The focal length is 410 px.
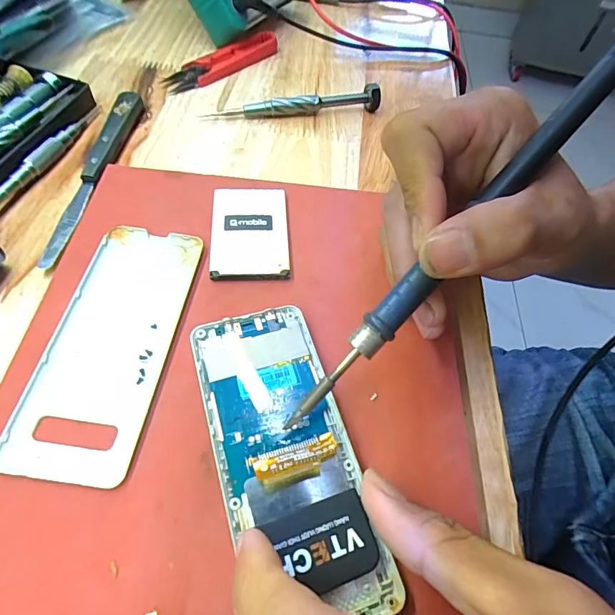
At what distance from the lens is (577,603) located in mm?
97

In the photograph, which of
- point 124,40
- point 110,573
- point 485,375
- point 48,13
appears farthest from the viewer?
point 124,40

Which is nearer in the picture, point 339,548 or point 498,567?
point 498,567

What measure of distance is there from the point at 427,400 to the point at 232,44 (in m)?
0.300

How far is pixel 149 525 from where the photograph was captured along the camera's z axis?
14.6 cm

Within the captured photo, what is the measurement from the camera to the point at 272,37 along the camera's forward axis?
32.9 cm

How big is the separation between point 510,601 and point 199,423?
11.7 cm

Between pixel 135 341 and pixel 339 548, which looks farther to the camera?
pixel 135 341

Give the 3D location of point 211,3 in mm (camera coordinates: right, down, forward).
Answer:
(-70, -220, 300)

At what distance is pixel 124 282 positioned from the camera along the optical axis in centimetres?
20.0

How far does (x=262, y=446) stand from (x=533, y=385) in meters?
0.257

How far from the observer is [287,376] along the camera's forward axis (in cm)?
17.4

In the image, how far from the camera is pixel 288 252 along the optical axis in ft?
0.701

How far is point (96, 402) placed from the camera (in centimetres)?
16.8

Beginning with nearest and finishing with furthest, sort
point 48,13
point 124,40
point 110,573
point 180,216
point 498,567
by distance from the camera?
point 498,567
point 110,573
point 180,216
point 48,13
point 124,40

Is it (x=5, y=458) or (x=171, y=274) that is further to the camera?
(x=171, y=274)

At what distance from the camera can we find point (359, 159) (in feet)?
0.914

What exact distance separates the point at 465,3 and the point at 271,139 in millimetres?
1764

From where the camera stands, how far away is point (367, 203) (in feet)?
0.790

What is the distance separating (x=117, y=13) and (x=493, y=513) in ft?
1.464

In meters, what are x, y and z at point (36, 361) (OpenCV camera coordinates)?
(-0.115, 0.023, 0.175)

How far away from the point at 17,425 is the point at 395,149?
0.179m

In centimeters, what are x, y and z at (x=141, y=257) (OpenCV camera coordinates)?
(-8.4, -2.6, 21.1)
